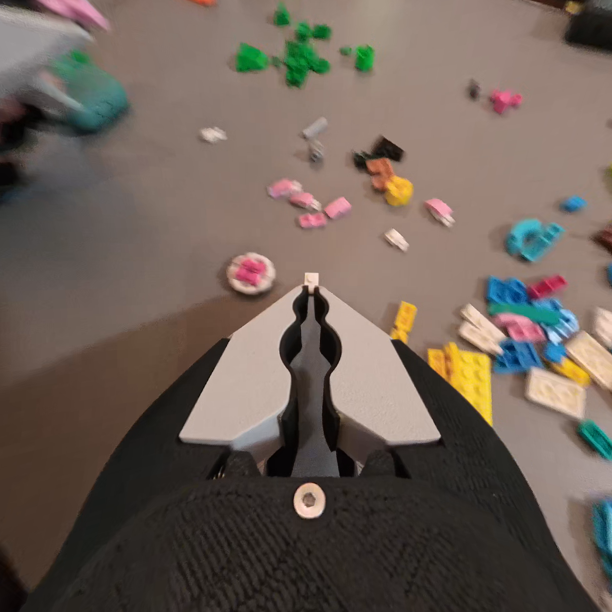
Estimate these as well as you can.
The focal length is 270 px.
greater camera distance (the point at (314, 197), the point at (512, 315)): point at (314, 197)
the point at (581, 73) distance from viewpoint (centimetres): 22.7
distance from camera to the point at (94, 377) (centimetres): 16.6
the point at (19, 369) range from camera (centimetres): 17.1
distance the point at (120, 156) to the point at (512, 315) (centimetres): 31.0
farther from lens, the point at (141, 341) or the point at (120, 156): point at (120, 156)
